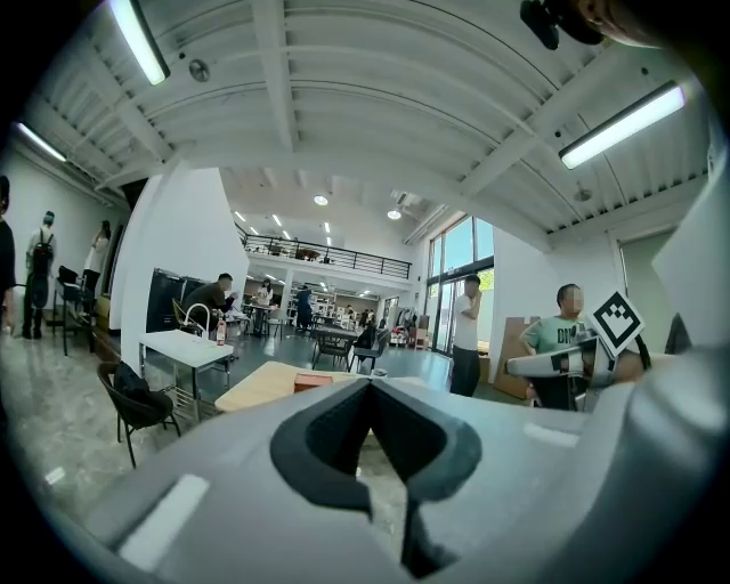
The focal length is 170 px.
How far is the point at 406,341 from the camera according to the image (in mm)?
5708

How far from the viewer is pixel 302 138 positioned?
134.5 cm

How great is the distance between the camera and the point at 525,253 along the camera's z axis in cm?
244.3

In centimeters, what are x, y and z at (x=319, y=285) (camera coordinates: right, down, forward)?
(-179.0, -29.6, 620.4)

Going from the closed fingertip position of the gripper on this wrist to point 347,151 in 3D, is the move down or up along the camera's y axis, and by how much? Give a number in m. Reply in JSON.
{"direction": "up", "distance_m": 1.481}

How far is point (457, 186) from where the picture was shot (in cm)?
163.0

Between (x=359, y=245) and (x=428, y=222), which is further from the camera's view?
(x=359, y=245)

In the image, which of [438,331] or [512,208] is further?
[438,331]

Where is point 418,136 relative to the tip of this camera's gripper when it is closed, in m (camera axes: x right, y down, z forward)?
(0.439, -1.489, 1.109)

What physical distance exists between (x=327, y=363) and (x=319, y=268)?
12.429 feet

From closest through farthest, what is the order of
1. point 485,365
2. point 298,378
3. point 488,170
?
point 298,378, point 488,170, point 485,365

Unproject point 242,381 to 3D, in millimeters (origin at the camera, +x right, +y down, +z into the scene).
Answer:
(-780, 543, 862)

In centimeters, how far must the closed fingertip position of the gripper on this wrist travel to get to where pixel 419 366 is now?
393.7

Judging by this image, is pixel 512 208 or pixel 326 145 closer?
pixel 326 145

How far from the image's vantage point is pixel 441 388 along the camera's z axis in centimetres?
243.2

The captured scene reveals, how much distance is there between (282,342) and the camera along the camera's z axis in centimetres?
367.1

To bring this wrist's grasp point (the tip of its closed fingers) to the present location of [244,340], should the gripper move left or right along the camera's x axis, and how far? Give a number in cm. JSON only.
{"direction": "left", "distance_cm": 259.4}

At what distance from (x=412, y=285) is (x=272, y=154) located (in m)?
5.799

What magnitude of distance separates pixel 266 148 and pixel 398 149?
1.331 m

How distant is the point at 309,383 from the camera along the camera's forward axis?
924 millimetres

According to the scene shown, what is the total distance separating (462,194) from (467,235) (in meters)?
3.552

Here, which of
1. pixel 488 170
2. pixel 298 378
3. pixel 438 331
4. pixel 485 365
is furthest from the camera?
pixel 438 331

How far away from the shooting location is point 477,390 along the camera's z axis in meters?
2.365

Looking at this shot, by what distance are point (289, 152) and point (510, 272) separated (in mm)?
3891

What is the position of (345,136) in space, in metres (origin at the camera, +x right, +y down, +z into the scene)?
(-0.229, -1.523, 1.320)

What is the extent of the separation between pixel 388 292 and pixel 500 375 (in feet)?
15.053

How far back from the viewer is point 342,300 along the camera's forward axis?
262.24 inches
